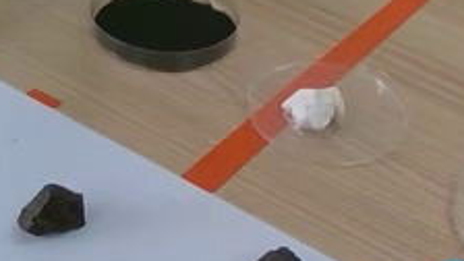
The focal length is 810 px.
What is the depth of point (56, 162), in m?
0.400
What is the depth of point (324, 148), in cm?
44.2
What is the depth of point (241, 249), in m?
0.380
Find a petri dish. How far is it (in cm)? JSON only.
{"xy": [367, 129], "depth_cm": 45.8}
